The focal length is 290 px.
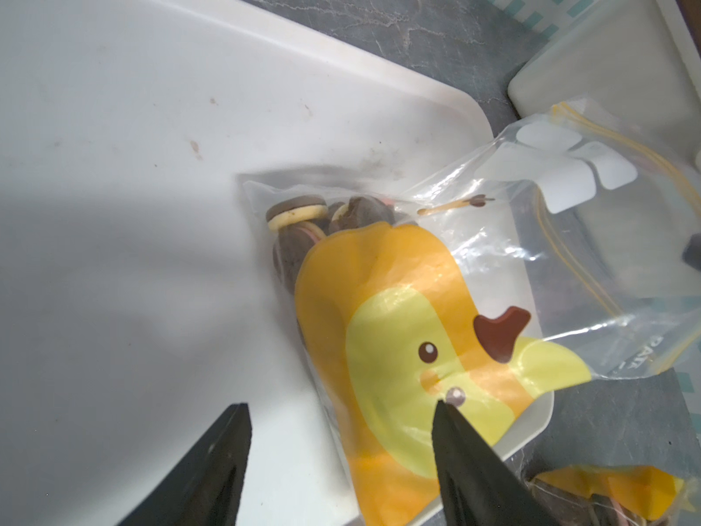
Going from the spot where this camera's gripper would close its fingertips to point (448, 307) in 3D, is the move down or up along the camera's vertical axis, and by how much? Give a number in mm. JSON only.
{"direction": "up", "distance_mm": 31}

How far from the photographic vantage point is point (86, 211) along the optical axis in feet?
0.364

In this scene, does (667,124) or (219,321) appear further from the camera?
(667,124)

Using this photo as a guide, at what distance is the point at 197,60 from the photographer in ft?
0.483

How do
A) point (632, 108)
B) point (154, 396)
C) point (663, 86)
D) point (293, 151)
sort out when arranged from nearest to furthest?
point (154, 396) < point (293, 151) < point (663, 86) < point (632, 108)

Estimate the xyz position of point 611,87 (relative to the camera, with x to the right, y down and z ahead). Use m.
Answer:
(0.248, -0.156, 0.286)

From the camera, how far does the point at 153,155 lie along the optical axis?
0.128m

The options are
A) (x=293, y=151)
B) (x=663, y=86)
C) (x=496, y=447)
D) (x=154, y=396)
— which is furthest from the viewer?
(x=663, y=86)

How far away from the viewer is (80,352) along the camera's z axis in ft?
0.339

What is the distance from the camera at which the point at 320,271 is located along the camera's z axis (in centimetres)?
12.3

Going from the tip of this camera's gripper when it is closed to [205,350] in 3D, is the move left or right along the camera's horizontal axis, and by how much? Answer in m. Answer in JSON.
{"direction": "left", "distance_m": 0.059}

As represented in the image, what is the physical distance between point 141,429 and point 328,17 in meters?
0.259

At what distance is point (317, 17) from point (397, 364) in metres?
0.225

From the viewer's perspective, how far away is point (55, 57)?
0.374 ft

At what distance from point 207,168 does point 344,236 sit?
0.077m

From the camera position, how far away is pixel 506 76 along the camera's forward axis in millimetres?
361

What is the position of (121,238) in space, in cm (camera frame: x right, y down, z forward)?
(-9.4, -1.0, 11.6)

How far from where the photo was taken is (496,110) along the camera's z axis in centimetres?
32.8

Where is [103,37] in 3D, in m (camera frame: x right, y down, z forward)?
(-0.112, -0.095, 0.125)

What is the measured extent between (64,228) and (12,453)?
0.232 ft

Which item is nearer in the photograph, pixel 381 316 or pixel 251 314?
pixel 381 316

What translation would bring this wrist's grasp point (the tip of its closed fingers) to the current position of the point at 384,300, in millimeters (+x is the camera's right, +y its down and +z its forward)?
(17, -34, 22)

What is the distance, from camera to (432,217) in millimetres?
127

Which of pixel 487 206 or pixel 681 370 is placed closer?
pixel 487 206

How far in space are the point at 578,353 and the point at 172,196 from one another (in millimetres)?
191

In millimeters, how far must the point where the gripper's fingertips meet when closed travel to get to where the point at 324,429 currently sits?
61

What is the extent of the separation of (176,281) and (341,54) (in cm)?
17.5
